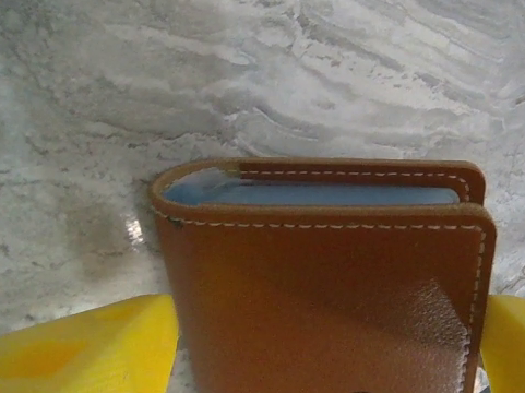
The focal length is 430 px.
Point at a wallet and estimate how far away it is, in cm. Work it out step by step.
Location: (327, 277)
Opposite edges: (171, 288), (488, 288)
Size in pixels = 488 - 171 = 317 px
Real size: about 6.7 cm
Distance = focal length * real size / size in pixels = 430 * 6.7 / 317 = 9.1 cm
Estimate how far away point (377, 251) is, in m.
0.08
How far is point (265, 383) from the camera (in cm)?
10.0
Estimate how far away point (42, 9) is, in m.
0.08
